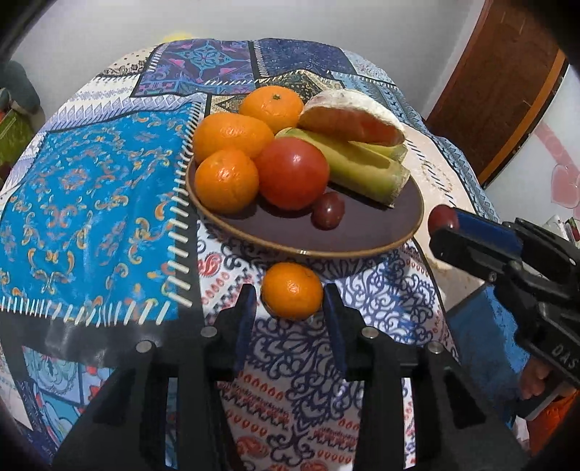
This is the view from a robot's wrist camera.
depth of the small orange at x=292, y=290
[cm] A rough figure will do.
11 centimetres.
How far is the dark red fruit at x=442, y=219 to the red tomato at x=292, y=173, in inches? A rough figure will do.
3 inches.
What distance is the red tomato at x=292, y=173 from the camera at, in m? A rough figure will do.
0.12 metres.
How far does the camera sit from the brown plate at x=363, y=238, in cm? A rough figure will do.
14 centimetres.
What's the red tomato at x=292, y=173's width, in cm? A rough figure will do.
4 centimetres.
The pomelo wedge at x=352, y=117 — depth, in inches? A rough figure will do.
5 inches.
